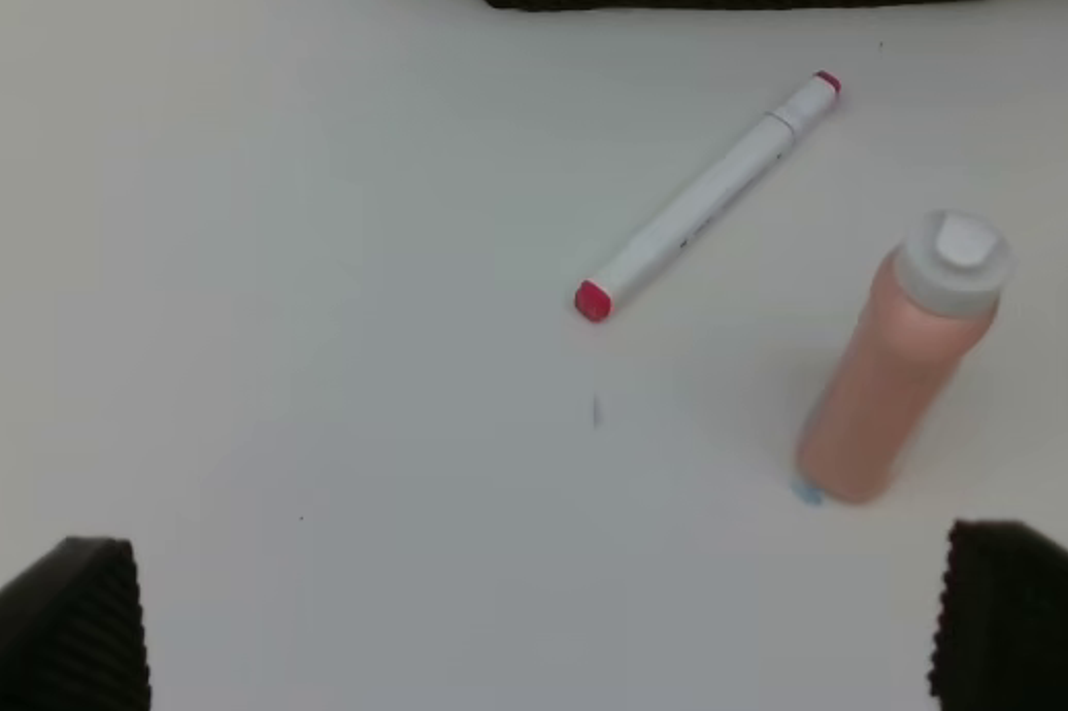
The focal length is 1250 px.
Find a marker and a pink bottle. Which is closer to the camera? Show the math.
Marker: pixel (786, 124), depth ≈ 48.0 cm
Pink bottle: pixel (937, 289), depth ≈ 32.5 cm
Depths: 32.5 < 48.0
Answer: pink bottle
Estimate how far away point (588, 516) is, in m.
0.407
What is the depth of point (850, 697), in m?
0.391
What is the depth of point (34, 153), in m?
0.455
